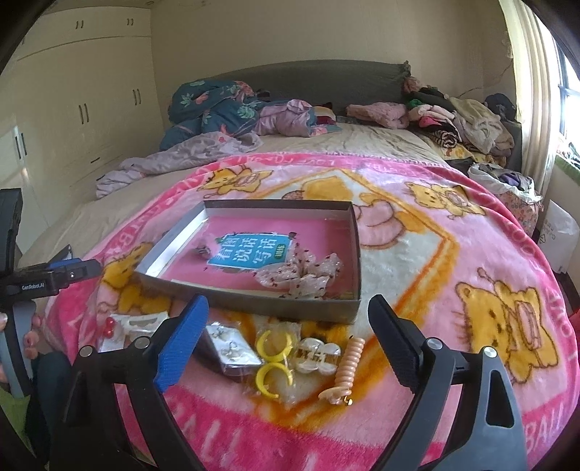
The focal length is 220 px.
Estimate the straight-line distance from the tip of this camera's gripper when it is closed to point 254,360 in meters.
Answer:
0.097

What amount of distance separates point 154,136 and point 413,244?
120.76 inches

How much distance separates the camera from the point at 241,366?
170mm

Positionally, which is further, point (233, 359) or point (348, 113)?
point (348, 113)

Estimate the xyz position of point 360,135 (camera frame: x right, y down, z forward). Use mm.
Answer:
(421, -594, 1139)

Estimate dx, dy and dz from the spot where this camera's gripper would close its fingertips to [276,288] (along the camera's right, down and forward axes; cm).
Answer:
(-1.4, 2.1, 12.1)

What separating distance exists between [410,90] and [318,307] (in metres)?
2.014

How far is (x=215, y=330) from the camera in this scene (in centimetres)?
20.9

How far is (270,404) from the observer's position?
0.169 meters

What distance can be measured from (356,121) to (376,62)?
731mm

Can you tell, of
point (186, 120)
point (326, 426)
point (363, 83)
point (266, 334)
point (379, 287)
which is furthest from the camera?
point (363, 83)

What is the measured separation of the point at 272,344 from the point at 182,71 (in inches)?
119.16

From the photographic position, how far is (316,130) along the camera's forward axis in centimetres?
119.6

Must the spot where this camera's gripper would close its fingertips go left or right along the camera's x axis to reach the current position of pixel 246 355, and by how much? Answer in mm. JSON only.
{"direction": "left", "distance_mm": 39}

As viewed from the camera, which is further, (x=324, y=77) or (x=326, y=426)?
(x=324, y=77)

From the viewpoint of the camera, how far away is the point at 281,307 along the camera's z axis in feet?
0.746

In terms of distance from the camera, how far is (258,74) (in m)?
1.747

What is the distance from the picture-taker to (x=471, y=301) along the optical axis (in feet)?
0.702

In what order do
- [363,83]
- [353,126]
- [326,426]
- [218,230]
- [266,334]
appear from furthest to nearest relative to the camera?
[363,83]
[353,126]
[218,230]
[266,334]
[326,426]

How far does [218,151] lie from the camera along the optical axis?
899 mm

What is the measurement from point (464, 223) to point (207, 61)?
110.36 inches

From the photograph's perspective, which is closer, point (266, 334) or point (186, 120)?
point (266, 334)

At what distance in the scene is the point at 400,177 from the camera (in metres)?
0.572

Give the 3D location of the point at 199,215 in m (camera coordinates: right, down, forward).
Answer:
(-0.179, -0.046, 0.430)

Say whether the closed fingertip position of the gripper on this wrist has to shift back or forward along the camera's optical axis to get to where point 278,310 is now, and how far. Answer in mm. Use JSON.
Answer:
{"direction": "forward", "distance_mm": 104}

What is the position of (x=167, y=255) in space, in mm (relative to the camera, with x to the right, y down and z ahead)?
(-204, 29, 337)

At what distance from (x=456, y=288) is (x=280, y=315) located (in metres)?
0.242
